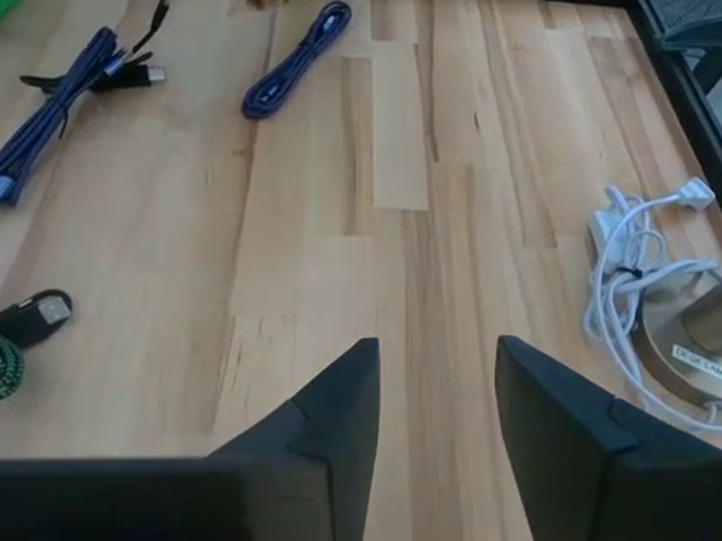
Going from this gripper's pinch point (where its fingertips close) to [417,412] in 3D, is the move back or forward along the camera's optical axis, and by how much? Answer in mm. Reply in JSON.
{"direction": "forward", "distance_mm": 179}

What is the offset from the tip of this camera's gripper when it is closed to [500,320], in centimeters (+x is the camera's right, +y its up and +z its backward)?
(7.5, -1.5, -21.4)

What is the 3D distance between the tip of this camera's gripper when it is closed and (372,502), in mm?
187

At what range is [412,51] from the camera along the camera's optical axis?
46.7cm

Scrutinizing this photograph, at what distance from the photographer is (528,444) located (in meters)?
0.085

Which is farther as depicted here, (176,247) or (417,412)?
(176,247)

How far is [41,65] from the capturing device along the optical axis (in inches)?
16.65

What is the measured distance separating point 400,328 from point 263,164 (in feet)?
0.554

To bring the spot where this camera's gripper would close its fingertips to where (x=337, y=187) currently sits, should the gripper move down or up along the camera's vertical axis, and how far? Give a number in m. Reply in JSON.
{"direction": "up", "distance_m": 0.083}

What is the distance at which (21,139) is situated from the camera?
35.4 centimetres

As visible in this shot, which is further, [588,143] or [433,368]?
[588,143]

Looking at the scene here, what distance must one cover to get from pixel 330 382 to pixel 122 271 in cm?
28.9

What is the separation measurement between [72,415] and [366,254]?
19.7 centimetres

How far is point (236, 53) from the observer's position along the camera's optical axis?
17.60 inches

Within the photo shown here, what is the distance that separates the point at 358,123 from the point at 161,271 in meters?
0.196

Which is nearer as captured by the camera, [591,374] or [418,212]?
[591,374]

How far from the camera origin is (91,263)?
32.8 cm

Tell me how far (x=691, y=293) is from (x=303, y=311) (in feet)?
0.868

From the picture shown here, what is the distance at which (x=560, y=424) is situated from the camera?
7.2 cm

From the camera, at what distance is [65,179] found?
36.2 centimetres

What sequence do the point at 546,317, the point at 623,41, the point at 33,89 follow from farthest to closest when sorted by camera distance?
1. the point at 623,41
2. the point at 33,89
3. the point at 546,317

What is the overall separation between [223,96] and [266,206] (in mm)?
124

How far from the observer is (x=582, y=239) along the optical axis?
361 mm

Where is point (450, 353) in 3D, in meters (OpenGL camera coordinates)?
(0.058, -0.053, -0.308)

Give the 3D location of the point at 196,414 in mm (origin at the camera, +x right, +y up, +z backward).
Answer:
(-92, -81, -281)

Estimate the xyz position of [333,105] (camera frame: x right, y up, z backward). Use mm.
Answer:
(-23, 141, -419)

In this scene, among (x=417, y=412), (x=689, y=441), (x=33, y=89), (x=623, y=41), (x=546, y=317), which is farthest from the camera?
(x=623, y=41)
